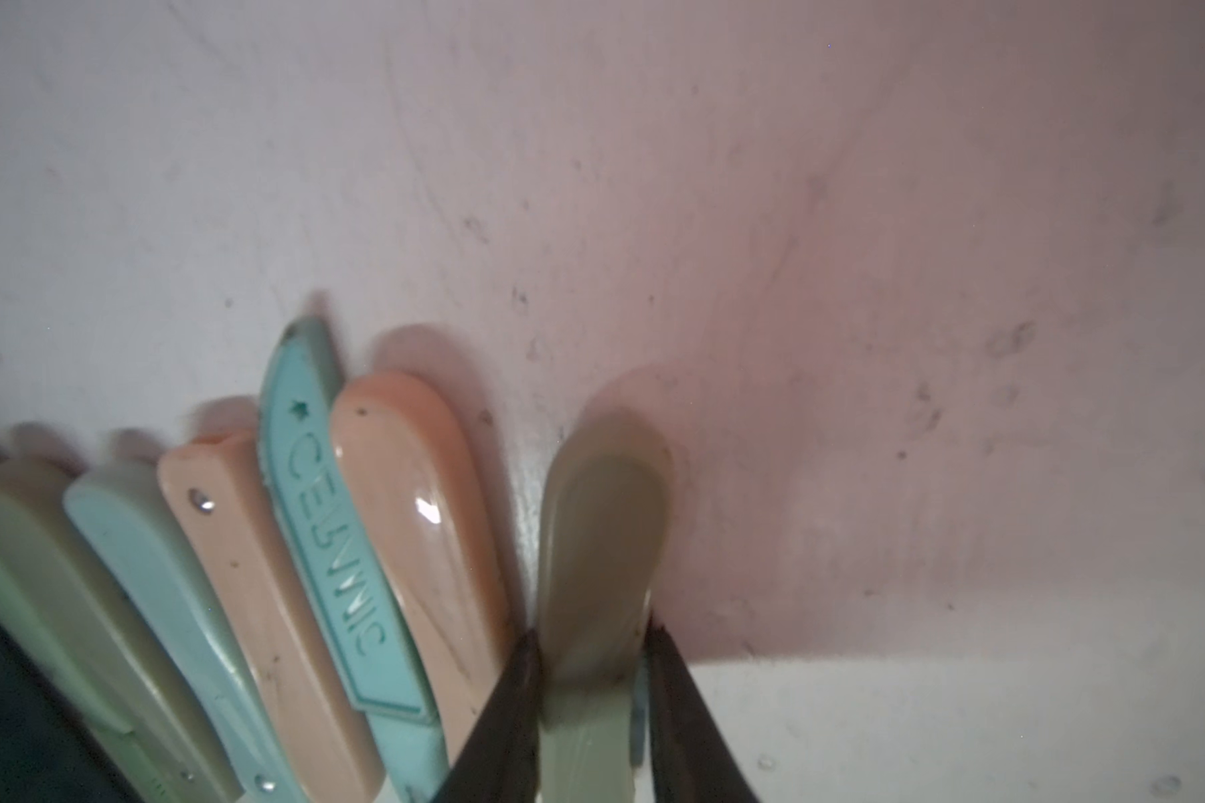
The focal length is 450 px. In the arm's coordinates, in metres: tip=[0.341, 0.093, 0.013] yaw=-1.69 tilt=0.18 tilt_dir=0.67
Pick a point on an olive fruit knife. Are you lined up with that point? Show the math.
Olive fruit knife: at (604, 514)
Going straight down, the gripper lands at: (607, 658)
Error right in the picture ≈ 0.000 m
Error up in the picture ≈ 0.038 m
Picture right, in the arm's axes = (cos(yaw), sin(yaw)) = (cos(-1.69), sin(-1.69)) = (-0.119, -0.993)
Picture up, in the arm's axes = (-sin(yaw), cos(yaw)) = (0.993, -0.119)
Move = error right * picture right + error up * picture up = 0.000 * (-0.119, -0.993) + 0.038 * (0.993, -0.119) = (0.038, -0.005) m
Goal = tip + move = (0.341, 0.093) + (0.038, -0.005) = (0.379, 0.088) m
Length of the move = sqrt(0.038^2 + (-0.005)^2) = 0.038 m
Lined up (within 0.02 m)? 0.038 >= 0.02, so no
